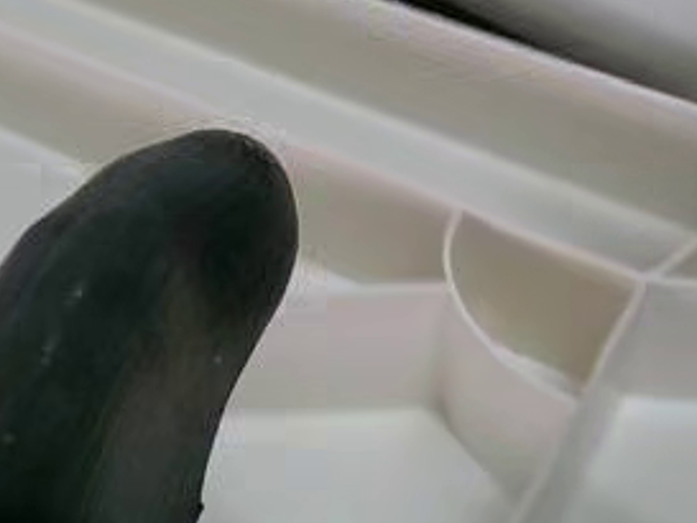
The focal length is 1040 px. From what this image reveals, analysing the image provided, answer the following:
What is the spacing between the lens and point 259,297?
9.6cm

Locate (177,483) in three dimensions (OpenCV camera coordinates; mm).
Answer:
(-12, 16, 80)

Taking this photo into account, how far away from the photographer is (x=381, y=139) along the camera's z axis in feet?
0.760

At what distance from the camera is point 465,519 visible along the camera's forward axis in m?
0.174

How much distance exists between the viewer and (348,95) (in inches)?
9.35

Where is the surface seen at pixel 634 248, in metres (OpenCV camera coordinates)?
(0.056, -0.002, 0.202)

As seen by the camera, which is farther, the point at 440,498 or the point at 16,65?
the point at 16,65

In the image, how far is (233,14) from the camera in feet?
0.797

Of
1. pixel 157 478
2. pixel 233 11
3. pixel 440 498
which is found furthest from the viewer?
pixel 233 11

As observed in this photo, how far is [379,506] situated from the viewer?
0.176m

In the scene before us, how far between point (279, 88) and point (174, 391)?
17.2 centimetres

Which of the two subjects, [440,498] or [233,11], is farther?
[233,11]

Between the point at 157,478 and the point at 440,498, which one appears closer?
the point at 157,478

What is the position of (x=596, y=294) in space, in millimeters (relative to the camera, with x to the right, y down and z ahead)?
(43, 6, 179)

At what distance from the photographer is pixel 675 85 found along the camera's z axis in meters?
0.231

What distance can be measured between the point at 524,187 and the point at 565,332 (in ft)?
0.143

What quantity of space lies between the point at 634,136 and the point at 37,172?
0.431 ft

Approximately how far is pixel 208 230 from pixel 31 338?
2.1 centimetres

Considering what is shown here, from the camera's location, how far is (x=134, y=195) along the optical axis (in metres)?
0.083

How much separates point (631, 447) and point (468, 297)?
4.1 cm

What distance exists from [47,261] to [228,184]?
0.021m

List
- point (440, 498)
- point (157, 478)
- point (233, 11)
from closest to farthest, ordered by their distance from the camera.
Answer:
point (157, 478), point (440, 498), point (233, 11)

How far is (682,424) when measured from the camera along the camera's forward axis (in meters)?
0.175
